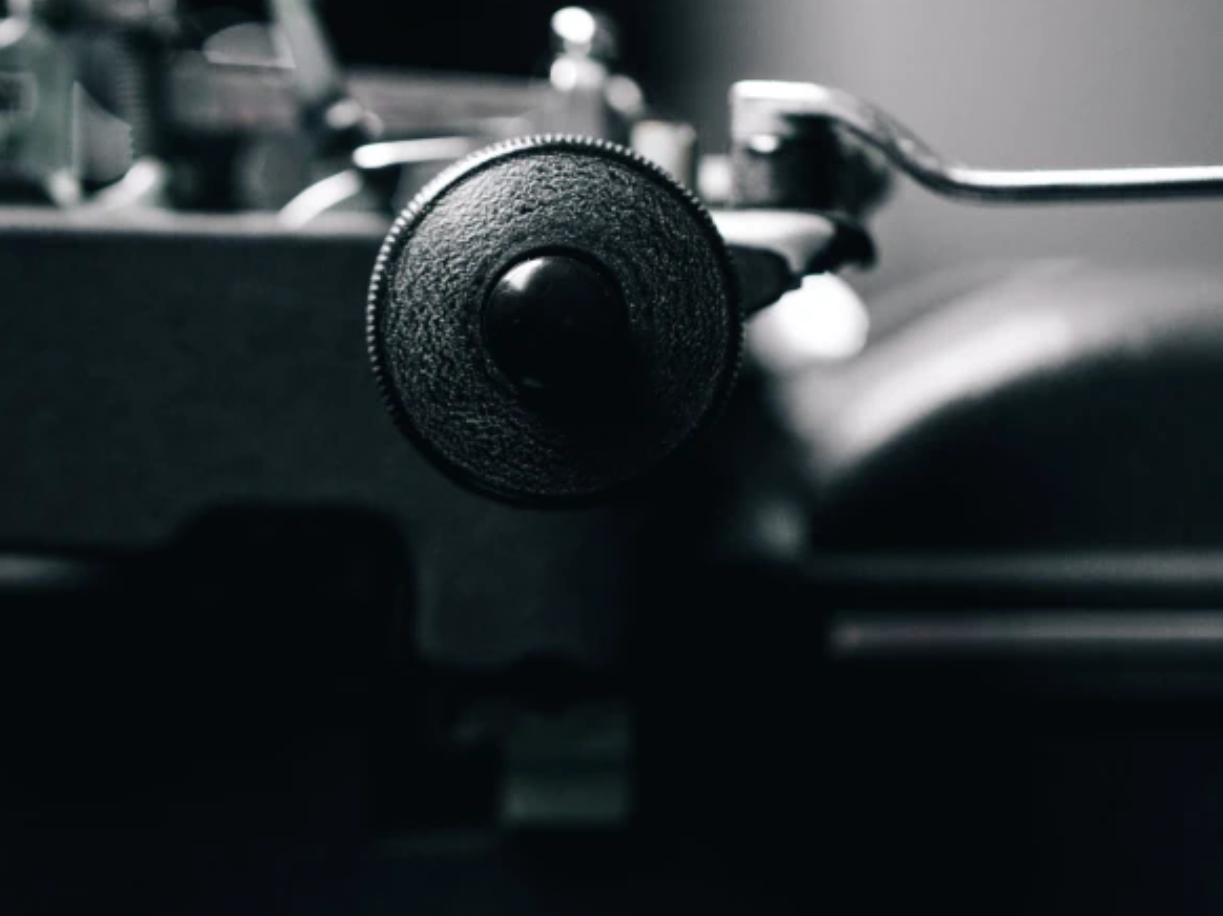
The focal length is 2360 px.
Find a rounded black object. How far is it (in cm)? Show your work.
Location: (553, 318)
Edges: (381, 381), (726, 255)
Apparent span = sqrt((726 - 381)^2 + (381 - 255)^2) = 367 px
Actual span: about 3.7 cm
Depth = focal length * actual span / apparent span = 2360 * 3.7 / 367 = 23.8 cm
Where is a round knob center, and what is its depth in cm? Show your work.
Location: (555, 328)
Edges: (517, 263), (595, 398)
Apparent span = sqrt((595 - 517)^2 + (398 - 263)^2) = 156 px
Actual span: about 1.6 cm
Depth = focal length * actual span / apparent span = 2360 * 1.6 / 156 = 24.2 cm
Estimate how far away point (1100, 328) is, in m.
0.315
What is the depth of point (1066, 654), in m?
0.312
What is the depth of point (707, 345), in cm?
24.2
